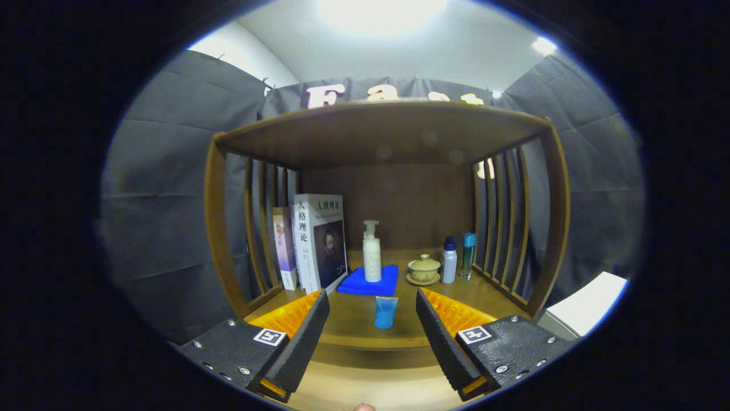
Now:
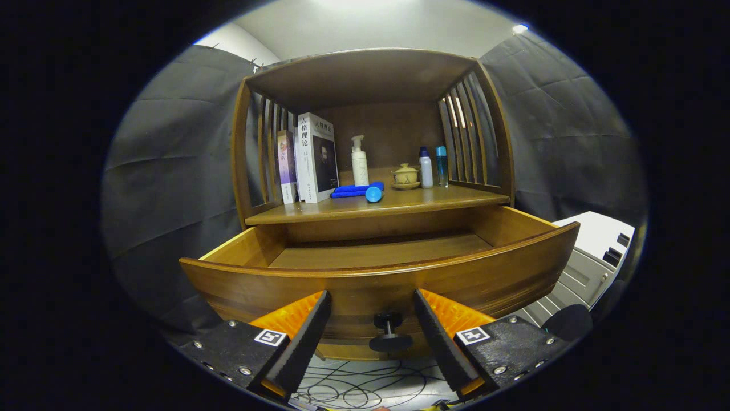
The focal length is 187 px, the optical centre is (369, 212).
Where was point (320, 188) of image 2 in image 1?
[324, 284]
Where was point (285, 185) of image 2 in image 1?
[285, 272]
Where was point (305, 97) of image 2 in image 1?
[306, 156]
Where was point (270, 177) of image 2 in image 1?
[266, 265]
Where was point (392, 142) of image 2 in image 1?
[412, 218]
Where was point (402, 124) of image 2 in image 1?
[427, 194]
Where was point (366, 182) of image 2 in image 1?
[378, 276]
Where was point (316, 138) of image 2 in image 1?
[318, 227]
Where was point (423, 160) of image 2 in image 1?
[448, 254]
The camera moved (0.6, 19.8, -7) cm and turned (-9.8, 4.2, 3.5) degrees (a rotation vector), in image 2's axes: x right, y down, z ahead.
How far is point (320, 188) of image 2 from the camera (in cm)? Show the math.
Same point in image 1: (324, 284)
Lens distortion: too large to triangulate
Depth by eye ~ 46.8 cm
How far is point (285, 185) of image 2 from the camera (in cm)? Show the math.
Same point in image 1: (285, 272)
Lens distortion: too large to triangulate
Depth by eye ~ 47.6 cm
